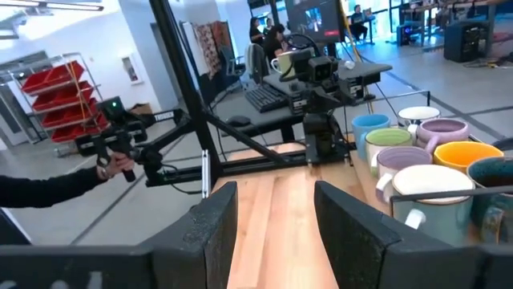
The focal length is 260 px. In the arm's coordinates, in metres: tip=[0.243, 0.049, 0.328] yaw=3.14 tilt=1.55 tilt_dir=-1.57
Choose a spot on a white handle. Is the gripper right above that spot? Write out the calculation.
White handle: pixel (415, 217)
Going straight down, the gripper lands: below the picture
Gap right in the picture ≈ 0.158 m
Gap up in the picture ≈ 0.183 m
Picture right, in the arm's axes = (cos(yaw), sin(yaw)) = (cos(3.14), sin(3.14)) = (-1.000, 0.002)
Picture up, in the arm's axes = (-sin(yaw), cos(yaw)) = (-0.002, -1.000)
Move = gap right × picture right + gap up × picture up = 0.158 × (-1.000, 0.002) + 0.183 × (-0.002, -1.000) = (-0.158, -0.183) m
New position = tip + move = (0.243, 0.049) + (-0.158, -0.183) = (0.085, -0.134) m
Distance to move = √((-0.158)² + (-0.183)²) = 0.242 m
Lined up (within 0.02 m)? 0.242 ≥ 0.02, so no
